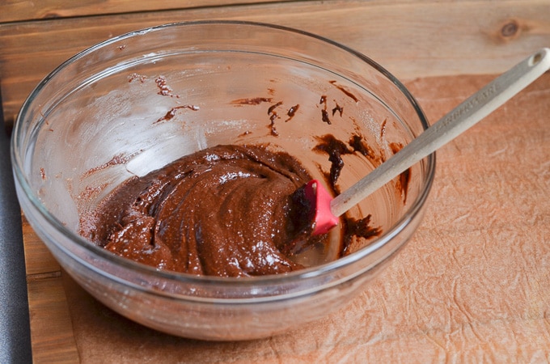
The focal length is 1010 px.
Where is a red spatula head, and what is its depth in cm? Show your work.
Location: (320, 207)
Endpoints: (313, 179), (327, 232)
Size in pixels = √((327 − 313)² + (232 − 179)²) = 55 px
True size ≈ 3.4 cm
Depth = focal length × true size ÷ size in pixels = 1010 × 3.4 ÷ 55 = 62.4 cm
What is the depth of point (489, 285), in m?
0.64
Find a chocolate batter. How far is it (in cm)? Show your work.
Location: (207, 213)
Endpoints: (81, 228), (302, 206)
Size in pixels = √((302 − 81)² + (228 − 206)²) = 222 px
True size ≈ 13.9 cm
Depth = focal length × true size ÷ size in pixels = 1010 × 13.9 ÷ 222 = 63.2 cm
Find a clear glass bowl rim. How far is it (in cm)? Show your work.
Location: (217, 279)
Endpoints: (14, 162), (431, 185)
Size in pixels = √((431 − 14)² + (185 − 162)²) = 418 px
True size ≈ 22.4 cm
Depth = focal length × true size ÷ size in pixels = 1010 × 22.4 ÷ 418 = 54.1 cm
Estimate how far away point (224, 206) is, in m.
0.64
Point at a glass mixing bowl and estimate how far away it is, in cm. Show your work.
Location: (202, 112)
Endpoints: (11, 154), (432, 167)
Size in pixels = √((432 − 11)² + (167 − 154)²) = 421 px
True size ≈ 27.5 cm
Depth = focal length × true size ÷ size in pixels = 1010 × 27.5 ÷ 421 = 66.0 cm
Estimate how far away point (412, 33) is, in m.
0.80
